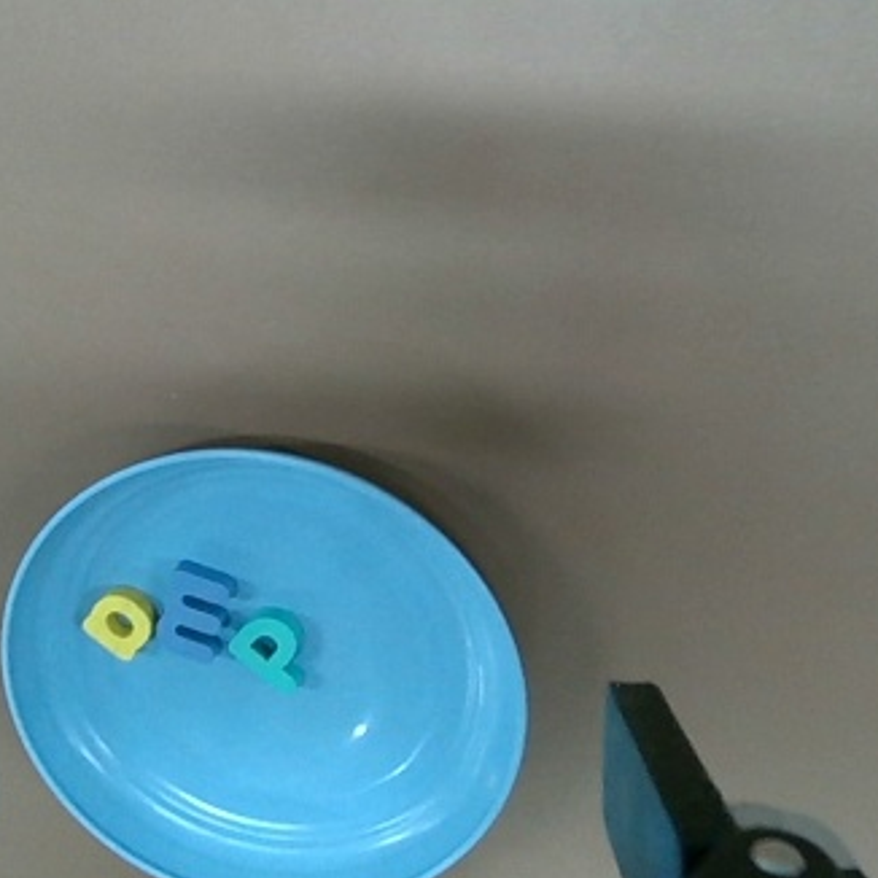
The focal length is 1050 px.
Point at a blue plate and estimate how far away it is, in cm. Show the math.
Location: (324, 795)
Opposite edges: (80, 496), (448, 864)
Size in pixels = sqrt((448 - 80)^2 + (864 - 496)^2) = 520 px
Real size ≈ 19.4 cm
Distance = focal length * real size / size in pixels = 1050 * 19.4 / 520 = 39.2 cm
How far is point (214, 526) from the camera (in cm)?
38.7
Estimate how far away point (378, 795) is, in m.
0.405
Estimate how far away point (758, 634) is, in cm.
37.1
